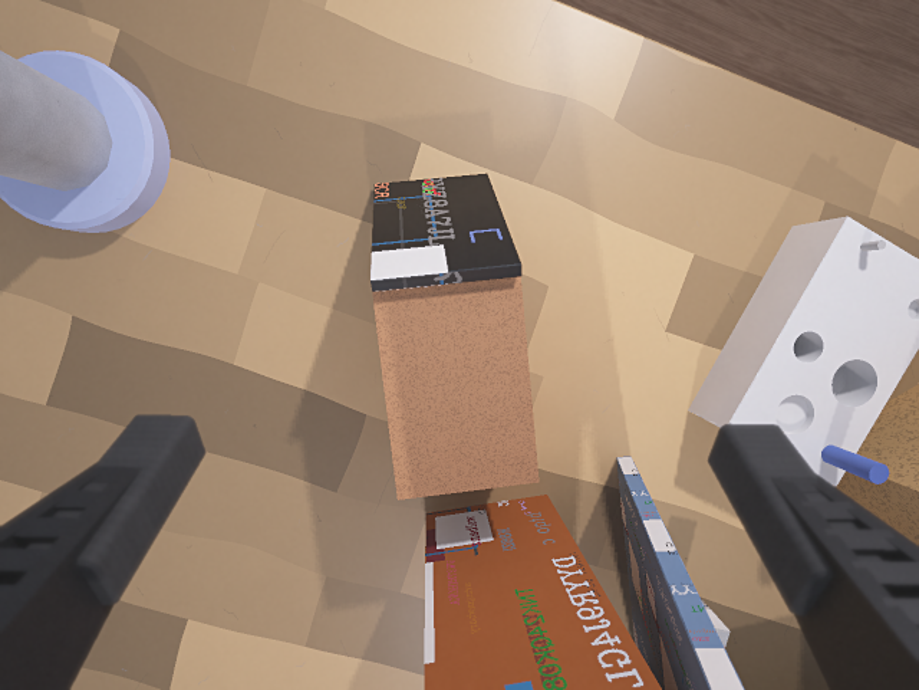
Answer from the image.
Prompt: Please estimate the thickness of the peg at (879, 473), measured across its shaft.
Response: 0.01 m

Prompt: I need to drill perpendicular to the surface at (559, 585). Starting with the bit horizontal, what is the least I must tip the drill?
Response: 0°

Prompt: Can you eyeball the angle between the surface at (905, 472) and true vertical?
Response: 0°

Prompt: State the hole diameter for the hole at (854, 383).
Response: 0.03 m

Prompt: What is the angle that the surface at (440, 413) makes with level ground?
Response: 0°

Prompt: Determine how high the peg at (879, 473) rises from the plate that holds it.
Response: 0.03 m

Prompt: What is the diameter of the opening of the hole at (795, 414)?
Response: 0.02 m

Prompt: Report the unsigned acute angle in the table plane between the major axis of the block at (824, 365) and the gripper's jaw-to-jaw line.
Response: 63°

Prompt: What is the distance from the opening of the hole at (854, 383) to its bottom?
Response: 0.02 m

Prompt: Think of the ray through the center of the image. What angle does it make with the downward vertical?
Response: 7°

